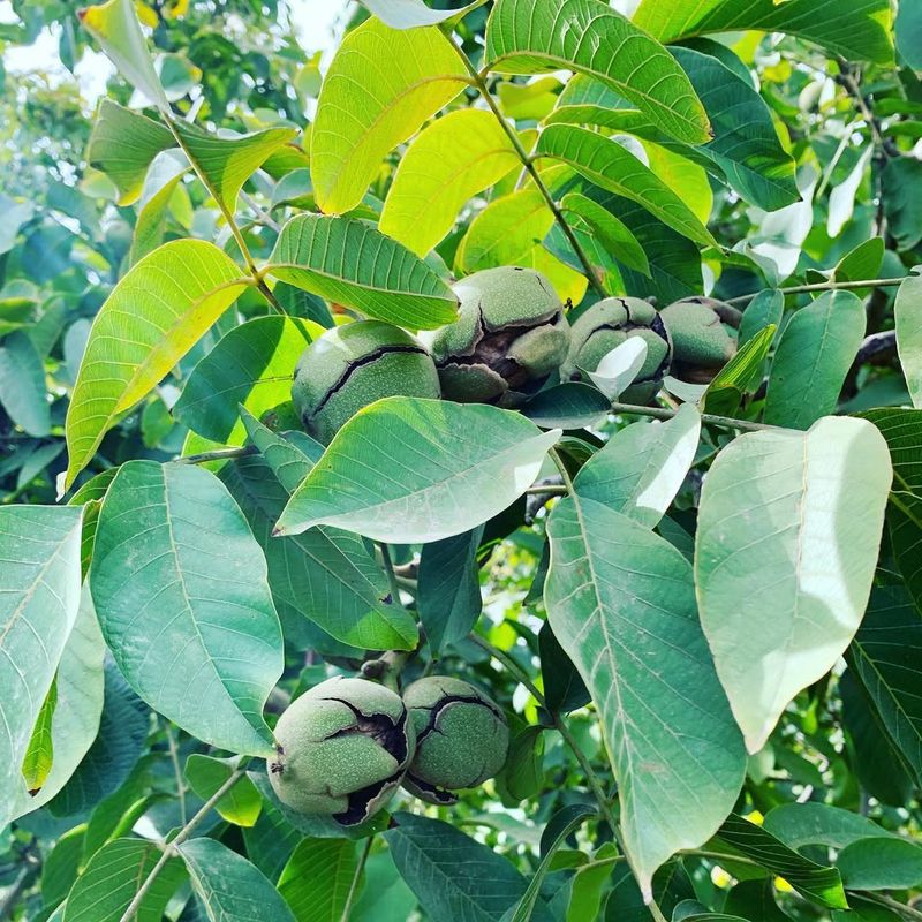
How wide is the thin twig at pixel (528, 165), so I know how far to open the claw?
0.3 centimetres
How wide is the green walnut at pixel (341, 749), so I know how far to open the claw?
4.5 centimetres
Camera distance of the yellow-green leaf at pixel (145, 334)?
48.0 centimetres
